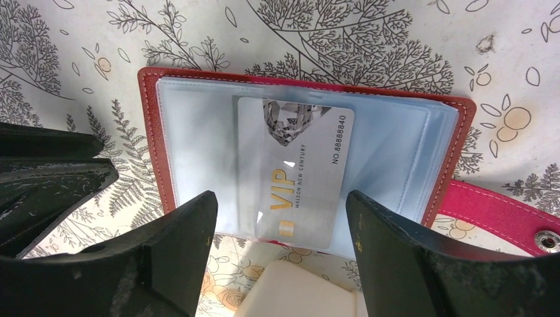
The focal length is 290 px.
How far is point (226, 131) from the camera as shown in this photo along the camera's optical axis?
0.145 meters

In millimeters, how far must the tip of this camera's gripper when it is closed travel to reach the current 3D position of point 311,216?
23

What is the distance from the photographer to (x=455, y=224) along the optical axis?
0.154 m

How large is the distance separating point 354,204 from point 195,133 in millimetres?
88

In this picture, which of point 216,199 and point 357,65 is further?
point 216,199

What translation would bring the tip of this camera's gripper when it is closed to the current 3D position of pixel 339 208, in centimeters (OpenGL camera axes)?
(3.2, -0.7, -0.5)

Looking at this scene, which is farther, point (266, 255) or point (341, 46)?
point (266, 255)

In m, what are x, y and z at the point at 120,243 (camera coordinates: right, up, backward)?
(-0.046, -0.023, -0.081)

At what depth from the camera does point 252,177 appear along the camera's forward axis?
0.154 meters

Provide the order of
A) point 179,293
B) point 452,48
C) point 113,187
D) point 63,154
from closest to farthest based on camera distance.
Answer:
point 179,293
point 452,48
point 63,154
point 113,187

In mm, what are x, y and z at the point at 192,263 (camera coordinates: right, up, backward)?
(-35, -40, -111)

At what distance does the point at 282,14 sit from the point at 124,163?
13.3 centimetres

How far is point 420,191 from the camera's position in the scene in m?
0.142

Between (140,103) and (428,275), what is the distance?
0.514ft

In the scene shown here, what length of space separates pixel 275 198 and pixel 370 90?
74mm

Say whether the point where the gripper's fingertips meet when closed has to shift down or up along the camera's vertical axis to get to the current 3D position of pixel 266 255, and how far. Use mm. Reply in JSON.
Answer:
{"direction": "down", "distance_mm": 45}

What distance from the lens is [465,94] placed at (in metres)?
0.124

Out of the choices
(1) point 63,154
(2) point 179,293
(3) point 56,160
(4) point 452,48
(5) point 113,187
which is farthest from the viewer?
(5) point 113,187

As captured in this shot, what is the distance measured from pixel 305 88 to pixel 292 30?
2.6 centimetres

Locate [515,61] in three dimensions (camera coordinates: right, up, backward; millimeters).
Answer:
(95, 41, -115)

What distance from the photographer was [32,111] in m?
0.176

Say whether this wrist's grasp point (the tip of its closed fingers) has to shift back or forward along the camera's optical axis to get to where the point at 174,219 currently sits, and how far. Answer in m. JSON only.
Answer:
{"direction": "back", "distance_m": 0.047}

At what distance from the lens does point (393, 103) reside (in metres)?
0.124

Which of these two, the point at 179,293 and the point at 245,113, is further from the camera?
the point at 245,113

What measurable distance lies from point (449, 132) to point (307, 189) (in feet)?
0.234

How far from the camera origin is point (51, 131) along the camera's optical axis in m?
0.153

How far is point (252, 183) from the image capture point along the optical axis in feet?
0.510
